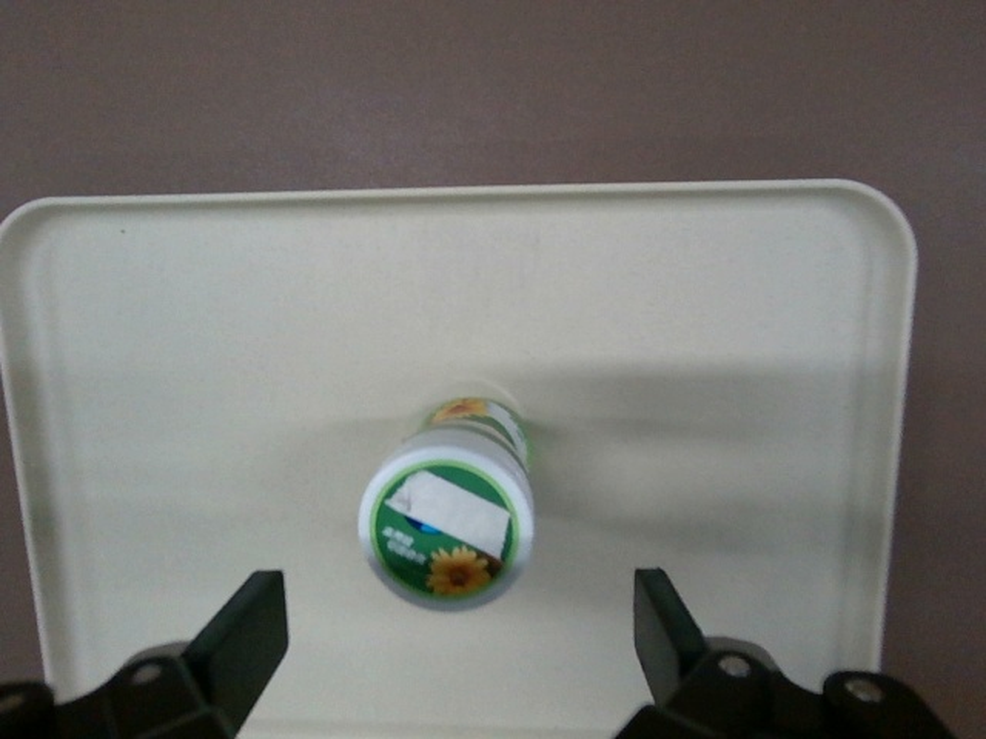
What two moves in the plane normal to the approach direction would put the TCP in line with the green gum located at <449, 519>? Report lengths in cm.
left 0.5; up 0.9
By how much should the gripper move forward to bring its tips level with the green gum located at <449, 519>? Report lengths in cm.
1.5
